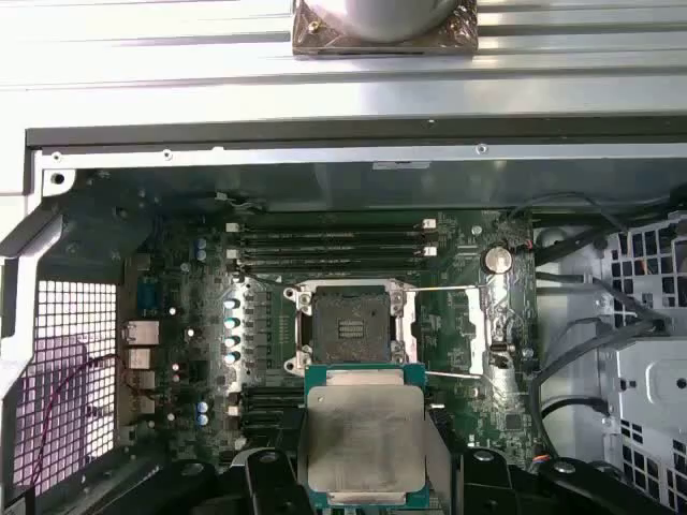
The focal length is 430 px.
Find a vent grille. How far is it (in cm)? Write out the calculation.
Pixel: (75, 311)
Opposite edges: (61, 480), (73, 282)
Size in the image = sqrt((73 - 61)^2 + (480 - 282)^2) = 198 px
Real size: about 11.2 cm
Depth = focal length * real size / size in the image = 430 * 11.2 / 198 = 24.3 cm
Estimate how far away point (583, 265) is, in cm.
34.5
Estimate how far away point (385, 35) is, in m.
0.352
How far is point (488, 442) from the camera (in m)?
0.319
